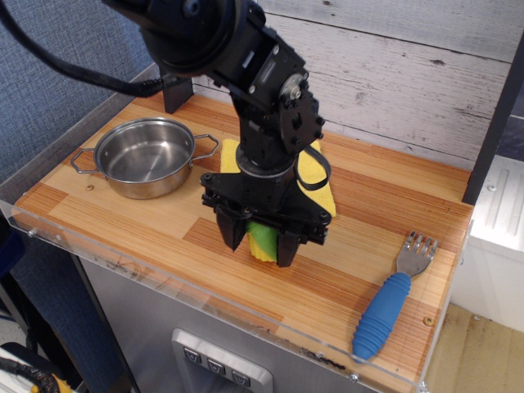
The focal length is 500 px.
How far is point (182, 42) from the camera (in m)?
0.200
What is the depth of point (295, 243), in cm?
36.6
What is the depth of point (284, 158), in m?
0.323
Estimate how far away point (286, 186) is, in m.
0.360
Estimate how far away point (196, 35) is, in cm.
19.7
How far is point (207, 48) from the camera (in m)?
0.201
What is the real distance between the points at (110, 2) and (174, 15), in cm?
2.4
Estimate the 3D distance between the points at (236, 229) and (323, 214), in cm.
7.8
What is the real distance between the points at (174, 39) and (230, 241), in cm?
22.4
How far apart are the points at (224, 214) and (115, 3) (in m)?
0.213
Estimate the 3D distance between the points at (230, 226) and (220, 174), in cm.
4.1
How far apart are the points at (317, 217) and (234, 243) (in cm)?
8.4
